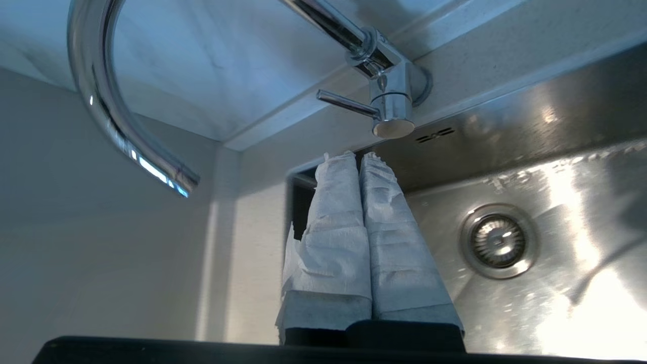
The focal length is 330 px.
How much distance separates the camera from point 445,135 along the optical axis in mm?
428

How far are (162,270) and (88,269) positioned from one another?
10.3 centimetres

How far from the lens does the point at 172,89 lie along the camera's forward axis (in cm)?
50.1

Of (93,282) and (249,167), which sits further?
(249,167)

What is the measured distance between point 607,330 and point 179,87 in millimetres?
676

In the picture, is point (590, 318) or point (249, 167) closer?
point (590, 318)

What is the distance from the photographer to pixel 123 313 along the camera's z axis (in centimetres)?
48.5

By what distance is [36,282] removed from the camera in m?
0.42

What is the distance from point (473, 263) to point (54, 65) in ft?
2.27

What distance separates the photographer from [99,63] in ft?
0.66

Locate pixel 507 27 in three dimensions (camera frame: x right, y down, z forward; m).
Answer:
(0.199, -0.168, 0.353)

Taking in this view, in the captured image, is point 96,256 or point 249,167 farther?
point 249,167

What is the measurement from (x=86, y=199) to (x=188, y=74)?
24.2 centimetres

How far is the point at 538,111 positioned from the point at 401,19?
0.631 ft

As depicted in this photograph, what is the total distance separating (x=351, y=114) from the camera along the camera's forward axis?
47.4 centimetres

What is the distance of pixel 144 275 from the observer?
51.6 cm

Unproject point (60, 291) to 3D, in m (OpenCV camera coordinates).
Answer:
(-0.360, 0.150, 0.438)

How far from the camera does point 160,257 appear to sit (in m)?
0.54

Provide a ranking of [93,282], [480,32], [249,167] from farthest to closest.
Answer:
[249,167] → [93,282] → [480,32]

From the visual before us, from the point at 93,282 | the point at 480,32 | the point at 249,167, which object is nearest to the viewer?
the point at 480,32

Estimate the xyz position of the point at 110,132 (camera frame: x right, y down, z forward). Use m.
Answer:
(-0.141, -0.033, 0.213)

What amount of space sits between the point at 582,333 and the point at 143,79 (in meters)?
0.70

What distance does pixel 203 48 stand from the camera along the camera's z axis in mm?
418
